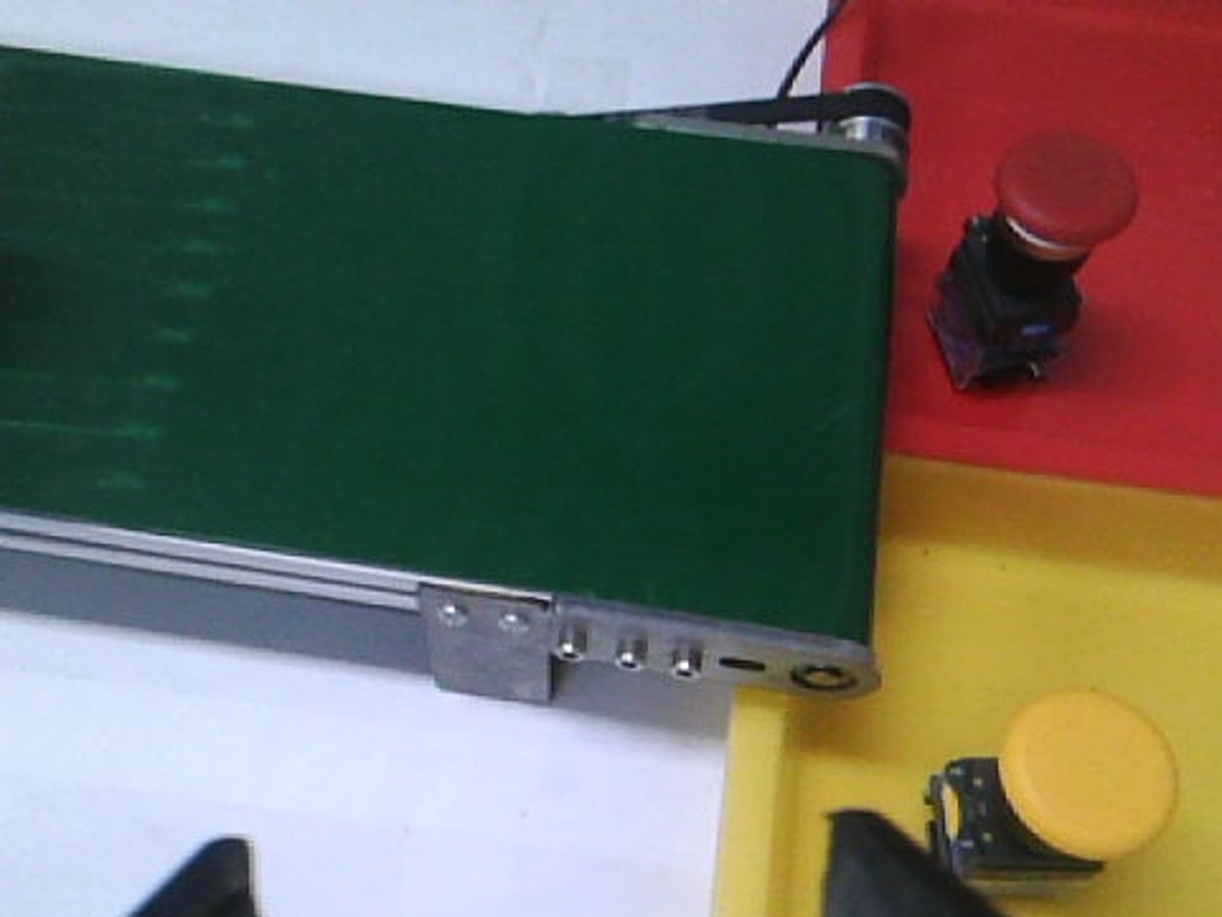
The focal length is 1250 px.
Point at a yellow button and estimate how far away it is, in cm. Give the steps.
Position in the image: (1088, 773)
Opposite edges: (1051, 697), (1128, 851)
Apparent span = √((1128 − 1051)² + (851 − 697)²) = 172 px
Real span ≈ 3.6 cm
Distance = focal length × real span / apparent span = 1250 × 3.6 / 172 = 26.2 cm
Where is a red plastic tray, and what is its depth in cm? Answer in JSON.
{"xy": [1202, 379], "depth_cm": 40.8}
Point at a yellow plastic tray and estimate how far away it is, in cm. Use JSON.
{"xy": [1027, 585], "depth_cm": 37.8}
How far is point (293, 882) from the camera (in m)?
0.344
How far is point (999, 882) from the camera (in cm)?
32.0
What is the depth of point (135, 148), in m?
0.359
